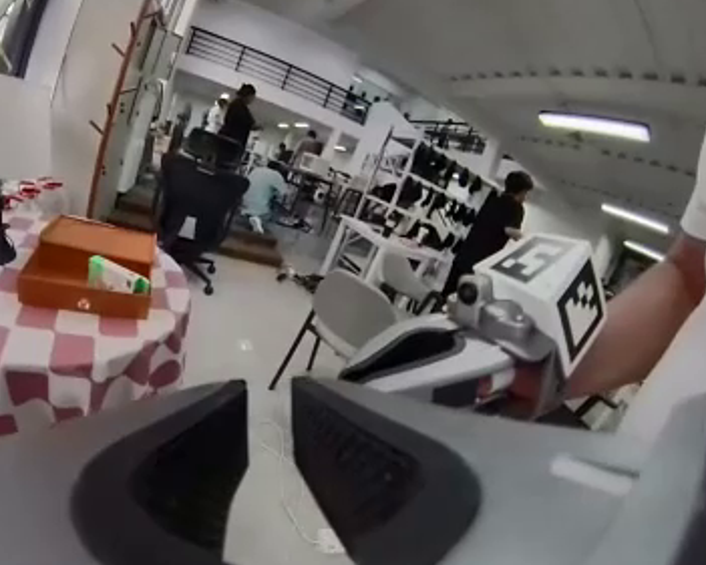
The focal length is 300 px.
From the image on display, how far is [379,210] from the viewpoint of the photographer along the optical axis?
3.587m

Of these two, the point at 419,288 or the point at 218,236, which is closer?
the point at 218,236

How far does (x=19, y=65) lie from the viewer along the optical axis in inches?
31.50

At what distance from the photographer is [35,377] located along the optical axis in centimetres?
26.9

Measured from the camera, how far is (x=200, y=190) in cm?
150.7

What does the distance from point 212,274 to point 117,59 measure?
5.818ft

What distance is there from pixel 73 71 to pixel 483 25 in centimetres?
335.2

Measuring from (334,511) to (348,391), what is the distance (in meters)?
0.036

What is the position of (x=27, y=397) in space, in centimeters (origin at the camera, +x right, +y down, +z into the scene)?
(-44.9, 19.6, 27.2)

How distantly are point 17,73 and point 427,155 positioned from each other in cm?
394.0

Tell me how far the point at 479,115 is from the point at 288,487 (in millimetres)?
4800

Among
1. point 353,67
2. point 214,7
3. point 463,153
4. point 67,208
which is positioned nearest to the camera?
point 67,208

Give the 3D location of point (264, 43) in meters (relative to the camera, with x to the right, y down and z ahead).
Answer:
(-1.023, -3.291, 3.275)

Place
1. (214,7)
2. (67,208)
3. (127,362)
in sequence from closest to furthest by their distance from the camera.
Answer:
1. (127,362)
2. (67,208)
3. (214,7)

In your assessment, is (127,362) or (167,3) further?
(167,3)

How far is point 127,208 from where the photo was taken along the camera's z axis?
2272mm

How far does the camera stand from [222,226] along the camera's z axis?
1.813 m

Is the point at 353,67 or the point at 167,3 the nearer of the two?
the point at 167,3

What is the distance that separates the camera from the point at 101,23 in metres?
0.998

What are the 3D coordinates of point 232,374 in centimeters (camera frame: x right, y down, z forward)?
(-59.0, 49.2, 145.7)

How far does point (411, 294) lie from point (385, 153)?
2.282 meters

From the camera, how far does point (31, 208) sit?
97.6cm

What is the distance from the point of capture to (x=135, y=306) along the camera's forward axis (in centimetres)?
44.9
